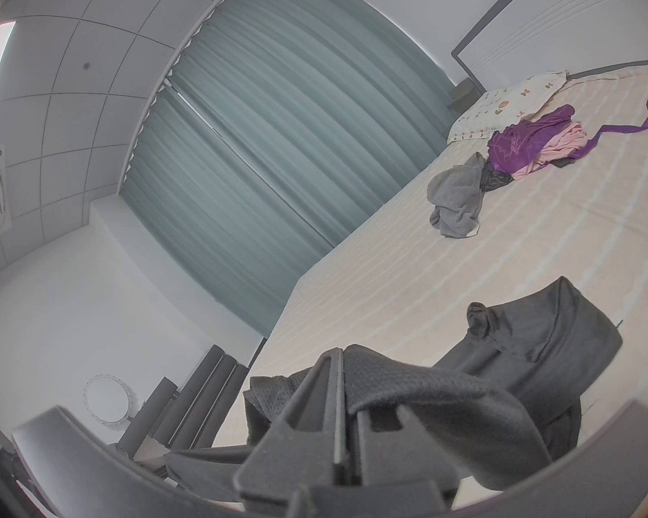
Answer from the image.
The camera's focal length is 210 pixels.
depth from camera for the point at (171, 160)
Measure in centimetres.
The depth is 178.1 cm.
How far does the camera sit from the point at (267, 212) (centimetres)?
184.8 cm from the camera.
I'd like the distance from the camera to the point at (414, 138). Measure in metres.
It's 1.367 m away.
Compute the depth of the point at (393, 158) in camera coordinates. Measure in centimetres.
I'd say 146.5 cm.
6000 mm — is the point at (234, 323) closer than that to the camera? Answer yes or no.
Yes.
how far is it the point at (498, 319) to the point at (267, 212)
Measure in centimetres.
186.0 cm or so.
